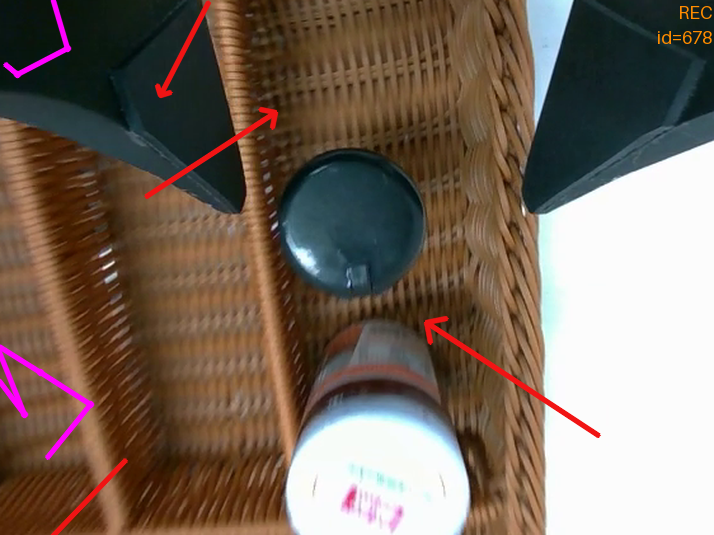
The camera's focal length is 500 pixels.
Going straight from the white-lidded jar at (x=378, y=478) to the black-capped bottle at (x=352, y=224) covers 9 cm.
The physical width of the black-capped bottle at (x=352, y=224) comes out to 4 cm.
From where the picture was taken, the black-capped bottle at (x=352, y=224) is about 13 cm away.
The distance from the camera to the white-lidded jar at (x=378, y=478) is 16 cm.
